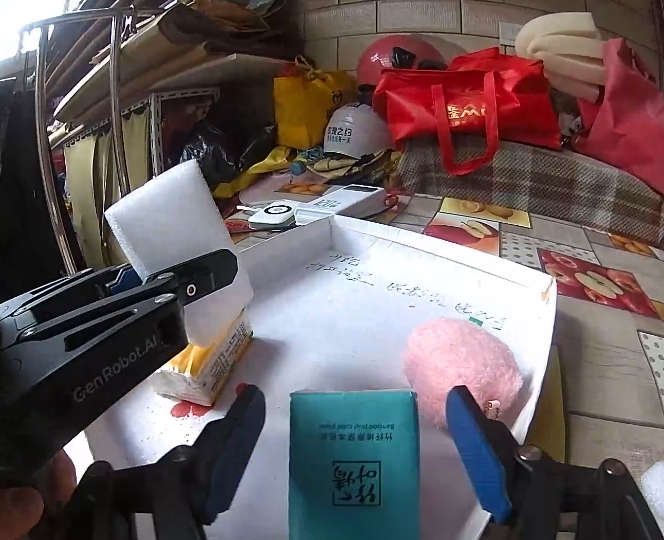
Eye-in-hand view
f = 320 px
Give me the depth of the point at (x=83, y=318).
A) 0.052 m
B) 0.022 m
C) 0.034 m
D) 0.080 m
D
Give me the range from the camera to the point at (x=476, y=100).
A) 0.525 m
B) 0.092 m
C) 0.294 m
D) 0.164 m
A
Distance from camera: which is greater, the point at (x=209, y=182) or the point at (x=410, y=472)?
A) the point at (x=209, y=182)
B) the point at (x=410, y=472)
A
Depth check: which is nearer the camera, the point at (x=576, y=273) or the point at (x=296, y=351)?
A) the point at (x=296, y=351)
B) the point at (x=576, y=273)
A
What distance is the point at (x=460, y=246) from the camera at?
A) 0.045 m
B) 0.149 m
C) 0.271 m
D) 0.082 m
C
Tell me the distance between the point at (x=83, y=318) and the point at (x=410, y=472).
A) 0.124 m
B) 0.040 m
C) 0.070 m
A
